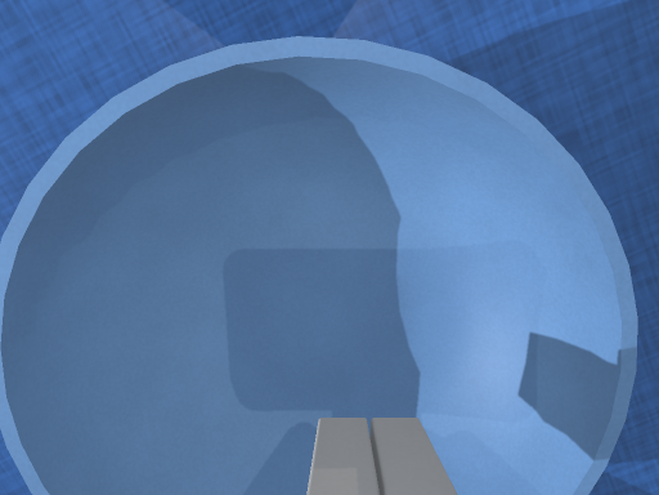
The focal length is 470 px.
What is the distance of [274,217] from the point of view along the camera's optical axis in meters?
0.12

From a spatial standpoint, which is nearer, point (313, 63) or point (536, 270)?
point (313, 63)

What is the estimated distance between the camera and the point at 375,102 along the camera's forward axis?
0.09 metres

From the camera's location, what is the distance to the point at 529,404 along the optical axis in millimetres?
111

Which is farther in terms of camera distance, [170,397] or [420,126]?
[170,397]

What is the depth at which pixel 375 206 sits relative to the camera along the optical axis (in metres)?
0.12

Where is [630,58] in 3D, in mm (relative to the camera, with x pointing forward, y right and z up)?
(115, 73, 46)

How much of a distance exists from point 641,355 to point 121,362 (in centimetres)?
14.0

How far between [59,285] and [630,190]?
0.14 meters

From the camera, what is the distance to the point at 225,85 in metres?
0.09

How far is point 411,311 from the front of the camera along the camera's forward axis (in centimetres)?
12.5

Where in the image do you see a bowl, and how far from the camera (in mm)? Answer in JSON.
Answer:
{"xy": [310, 281], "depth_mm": 123}

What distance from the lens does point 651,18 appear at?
0.372 feet

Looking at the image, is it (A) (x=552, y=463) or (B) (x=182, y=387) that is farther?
(B) (x=182, y=387)

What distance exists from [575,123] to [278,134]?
7.5 cm

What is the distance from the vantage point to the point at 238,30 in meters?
0.11

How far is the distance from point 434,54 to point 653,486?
0.469 ft

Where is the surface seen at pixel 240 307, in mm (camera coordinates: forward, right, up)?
(124, -24, -16)
